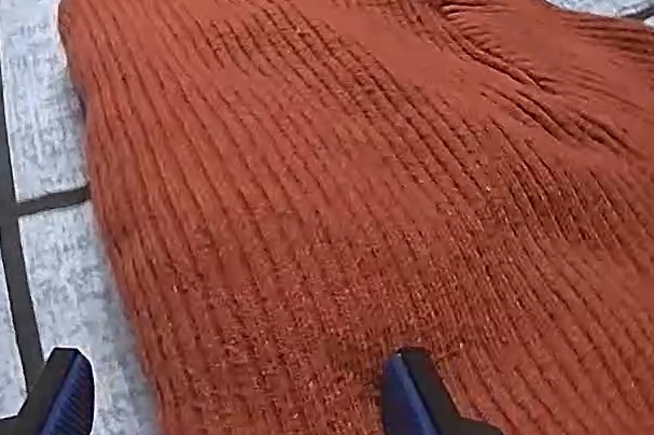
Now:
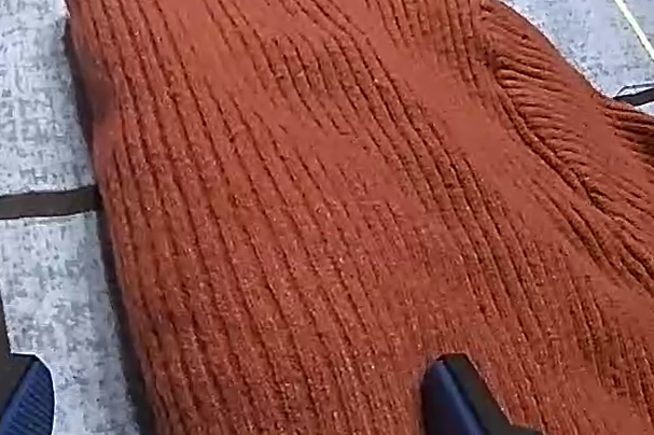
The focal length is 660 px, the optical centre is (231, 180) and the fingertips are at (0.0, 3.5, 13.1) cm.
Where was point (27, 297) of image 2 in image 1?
[46, 268]
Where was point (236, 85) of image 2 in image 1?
[191, 75]
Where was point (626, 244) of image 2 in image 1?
[583, 116]
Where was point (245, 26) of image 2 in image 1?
[193, 25]
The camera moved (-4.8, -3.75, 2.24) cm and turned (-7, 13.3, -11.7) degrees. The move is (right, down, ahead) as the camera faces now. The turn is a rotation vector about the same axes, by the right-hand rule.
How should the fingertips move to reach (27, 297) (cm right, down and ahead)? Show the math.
Same point in image 1: (46, 268)
Lens distortion: small
Corrected for the turn = (46, 268) rotated by (7, -13.3, 11.7) degrees = (-139, 132)
Disparity in x = -139 - 27 = -166 px
Pixels from centre = -139 - 231 = -370 px
Depth = (focal length * move right - pixels from centre * move ahead) / disparity = (660 * (-4.8) - (-370) * 2.24) / (-166) = (-3168 - (-828.8)) / (-166) = -2339.2 / (-166) = 14.1 cm
Right of the camera ≈ -4.6 cm
Down from the camera ≈ 2.6 cm
Offset = (right, down, depth) - fingertips = (-4.6, 2.6, 14.1) - (0.0, 3.5, 13.1) = (-4.6, -0.9, 1.0) cm
Between the fingers? maybe
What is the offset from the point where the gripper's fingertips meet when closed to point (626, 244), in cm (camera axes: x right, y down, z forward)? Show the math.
Same point in image 1: (583, 116)
Lens distortion: too large to triangulate
Depth by eye ≈ 15.6 cm
Right of the camera ≈ 10.8 cm
Down from the camera ≈ 1.8 cm
Offset = (right, down, depth) - fingertips = (10.8, 1.8, 15.6) - (0.0, 3.5, 13.1) = (10.8, -1.7, 2.5) cm
Between the fingers? no
